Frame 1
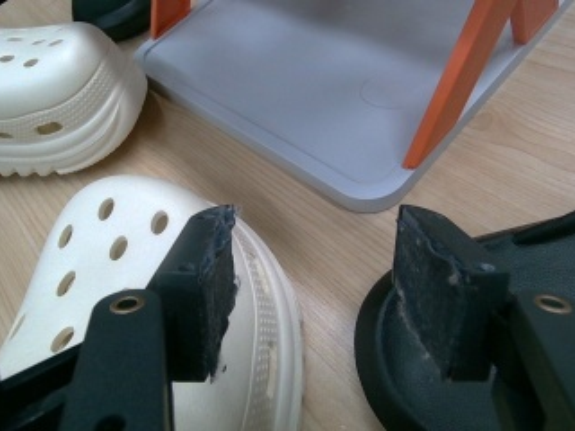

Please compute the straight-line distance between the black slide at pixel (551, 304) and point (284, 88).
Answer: 0.213m
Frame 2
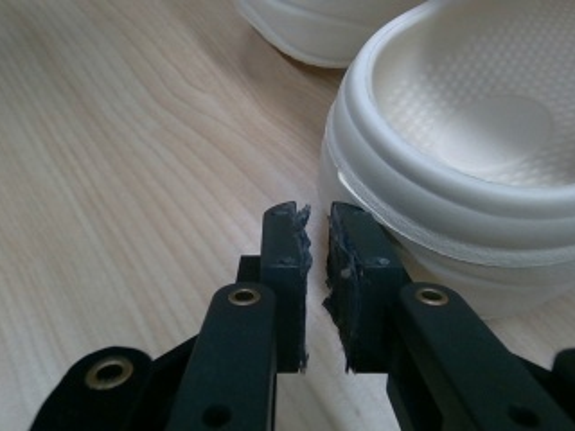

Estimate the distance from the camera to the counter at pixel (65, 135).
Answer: 0.182m
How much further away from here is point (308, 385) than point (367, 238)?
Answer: 0.039m
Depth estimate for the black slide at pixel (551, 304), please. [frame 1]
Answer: 0.068m
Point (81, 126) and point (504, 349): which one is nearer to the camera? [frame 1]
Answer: point (504, 349)
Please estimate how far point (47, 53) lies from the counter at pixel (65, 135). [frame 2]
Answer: 0.065m
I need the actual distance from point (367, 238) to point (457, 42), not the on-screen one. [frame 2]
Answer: 0.084m
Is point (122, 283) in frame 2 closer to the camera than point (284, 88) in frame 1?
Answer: yes
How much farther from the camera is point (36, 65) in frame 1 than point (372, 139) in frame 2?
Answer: 0.133m
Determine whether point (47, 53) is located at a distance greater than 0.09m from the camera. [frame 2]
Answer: yes
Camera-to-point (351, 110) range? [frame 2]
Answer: 0.100m
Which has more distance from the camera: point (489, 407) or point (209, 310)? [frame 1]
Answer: point (489, 407)
